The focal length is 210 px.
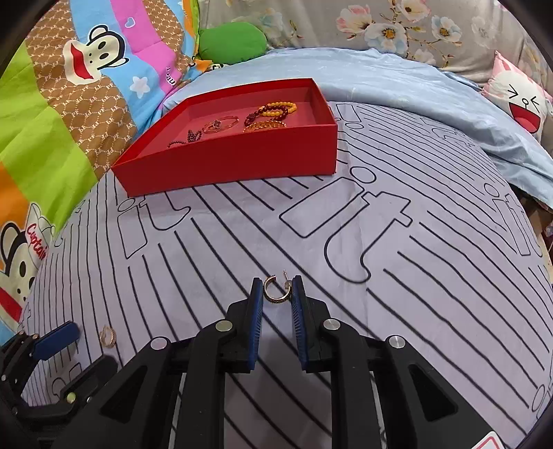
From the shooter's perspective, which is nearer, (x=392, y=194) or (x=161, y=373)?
(x=161, y=373)

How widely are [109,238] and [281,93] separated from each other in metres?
0.346

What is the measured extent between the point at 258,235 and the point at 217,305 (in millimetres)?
58

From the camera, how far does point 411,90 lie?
0.307 meters

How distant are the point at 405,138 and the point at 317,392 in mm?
291

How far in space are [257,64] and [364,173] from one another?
702 millimetres

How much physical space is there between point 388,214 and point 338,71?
1.512 ft

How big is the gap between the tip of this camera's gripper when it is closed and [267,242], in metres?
0.038

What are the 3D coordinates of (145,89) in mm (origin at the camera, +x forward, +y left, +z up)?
(352, 314, 341)

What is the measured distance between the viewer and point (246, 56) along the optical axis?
732mm

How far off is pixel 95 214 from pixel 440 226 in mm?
388

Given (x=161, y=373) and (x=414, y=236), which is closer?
(x=161, y=373)

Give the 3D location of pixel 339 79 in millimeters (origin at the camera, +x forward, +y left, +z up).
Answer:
(342, -127, 311)

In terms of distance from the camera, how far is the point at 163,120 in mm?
269

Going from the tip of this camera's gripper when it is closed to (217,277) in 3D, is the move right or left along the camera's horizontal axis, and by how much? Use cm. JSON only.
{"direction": "left", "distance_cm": 4.2}

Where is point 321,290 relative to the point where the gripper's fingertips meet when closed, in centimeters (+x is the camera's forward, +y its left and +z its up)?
(-0.5, -2.6, 0.2)

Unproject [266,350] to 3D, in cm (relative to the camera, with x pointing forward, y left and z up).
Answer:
(10.6, 0.6, -6.6)

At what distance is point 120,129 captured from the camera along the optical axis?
1.032 ft

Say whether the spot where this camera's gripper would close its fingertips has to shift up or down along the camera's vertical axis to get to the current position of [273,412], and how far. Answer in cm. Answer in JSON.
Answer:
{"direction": "down", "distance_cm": 5.8}

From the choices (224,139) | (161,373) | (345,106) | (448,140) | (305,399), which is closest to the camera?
(161,373)

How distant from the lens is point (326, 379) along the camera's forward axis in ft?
0.300

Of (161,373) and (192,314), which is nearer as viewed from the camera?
(161,373)

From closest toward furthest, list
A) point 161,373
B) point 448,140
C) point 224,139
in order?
point 161,373 < point 224,139 < point 448,140

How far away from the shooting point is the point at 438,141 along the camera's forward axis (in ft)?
0.733

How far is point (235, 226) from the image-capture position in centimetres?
16.4

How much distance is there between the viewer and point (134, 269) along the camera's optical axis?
0.495 feet

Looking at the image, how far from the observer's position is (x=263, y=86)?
1.028ft
